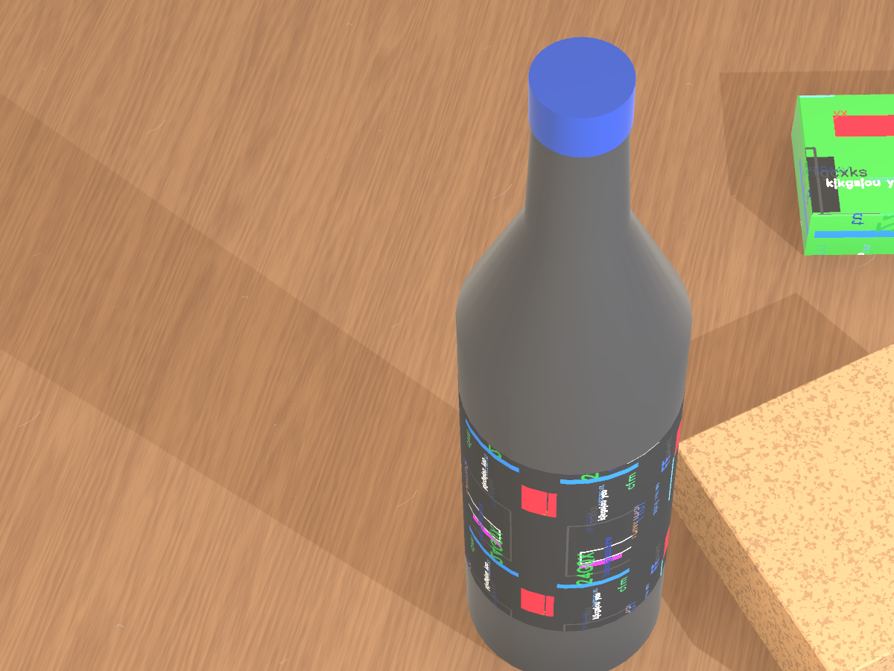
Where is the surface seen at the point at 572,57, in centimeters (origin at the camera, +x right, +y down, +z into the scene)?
(3.5, -7.8, 62.4)

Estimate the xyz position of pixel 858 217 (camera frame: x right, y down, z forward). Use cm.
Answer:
(17.3, -5.0, 93.4)

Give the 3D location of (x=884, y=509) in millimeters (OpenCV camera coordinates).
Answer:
(165, 65, 835)

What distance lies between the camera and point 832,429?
2.809 feet

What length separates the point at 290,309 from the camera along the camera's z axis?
0.947m

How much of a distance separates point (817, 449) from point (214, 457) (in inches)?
9.58

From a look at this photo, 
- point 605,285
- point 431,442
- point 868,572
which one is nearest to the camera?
point 605,285

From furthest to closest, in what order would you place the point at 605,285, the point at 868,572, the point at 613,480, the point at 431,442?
the point at 431,442 > the point at 868,572 > the point at 613,480 > the point at 605,285

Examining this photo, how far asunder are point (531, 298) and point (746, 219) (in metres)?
0.314

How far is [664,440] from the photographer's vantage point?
0.732m

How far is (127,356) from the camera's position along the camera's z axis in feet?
3.070

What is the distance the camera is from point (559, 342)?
0.679 metres

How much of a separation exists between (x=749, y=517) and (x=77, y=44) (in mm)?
406

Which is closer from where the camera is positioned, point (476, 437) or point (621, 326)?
point (621, 326)

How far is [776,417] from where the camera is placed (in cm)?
86.0

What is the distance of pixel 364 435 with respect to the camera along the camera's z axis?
2.985 ft

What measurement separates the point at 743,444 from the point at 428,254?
18.0 cm

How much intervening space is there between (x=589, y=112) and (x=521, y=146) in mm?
384

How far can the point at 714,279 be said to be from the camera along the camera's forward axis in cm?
95.0

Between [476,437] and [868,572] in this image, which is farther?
[868,572]

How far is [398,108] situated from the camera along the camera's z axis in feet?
3.313

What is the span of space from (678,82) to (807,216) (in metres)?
0.106
